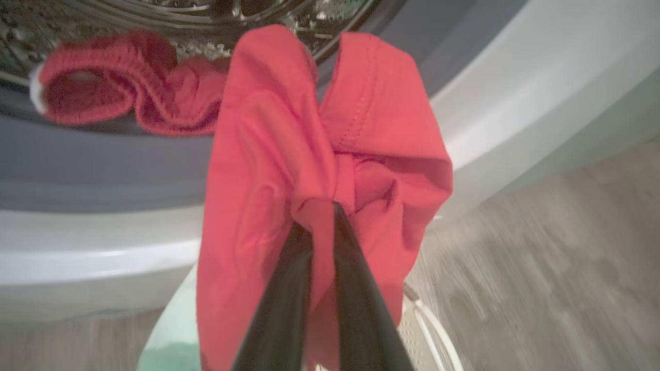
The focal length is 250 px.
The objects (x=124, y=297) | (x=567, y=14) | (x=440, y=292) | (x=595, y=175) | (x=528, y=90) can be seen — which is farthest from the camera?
(x=595, y=175)

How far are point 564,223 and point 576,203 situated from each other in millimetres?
89

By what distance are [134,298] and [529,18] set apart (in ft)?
1.262

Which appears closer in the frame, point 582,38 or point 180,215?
point 582,38

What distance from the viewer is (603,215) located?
621 millimetres

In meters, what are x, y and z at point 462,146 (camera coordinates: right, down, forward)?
(0.106, -0.039, 0.202)

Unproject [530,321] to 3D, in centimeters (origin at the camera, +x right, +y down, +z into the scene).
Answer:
(39.7, 25.0, 48.2)

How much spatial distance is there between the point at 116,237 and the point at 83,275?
4.6 centimetres

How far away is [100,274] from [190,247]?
0.228 ft

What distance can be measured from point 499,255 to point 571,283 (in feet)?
0.553

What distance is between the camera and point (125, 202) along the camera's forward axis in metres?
0.175

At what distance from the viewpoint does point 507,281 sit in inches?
20.37

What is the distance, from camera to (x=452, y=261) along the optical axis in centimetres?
52.9

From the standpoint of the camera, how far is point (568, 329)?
0.478m

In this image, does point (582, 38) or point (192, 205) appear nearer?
point (582, 38)

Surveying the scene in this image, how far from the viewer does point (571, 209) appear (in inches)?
24.45

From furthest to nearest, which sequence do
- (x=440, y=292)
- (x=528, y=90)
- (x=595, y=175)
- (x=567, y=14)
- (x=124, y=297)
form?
(x=595, y=175) → (x=440, y=292) → (x=124, y=297) → (x=528, y=90) → (x=567, y=14)

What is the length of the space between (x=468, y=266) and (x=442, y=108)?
472 mm

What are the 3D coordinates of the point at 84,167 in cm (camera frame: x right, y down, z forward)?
(-17.2, -2.0, 17.0)

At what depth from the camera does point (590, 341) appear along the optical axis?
0.470 m

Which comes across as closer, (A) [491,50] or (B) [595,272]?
(A) [491,50]

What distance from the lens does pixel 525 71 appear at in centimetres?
14.2

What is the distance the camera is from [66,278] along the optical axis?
0.188 metres
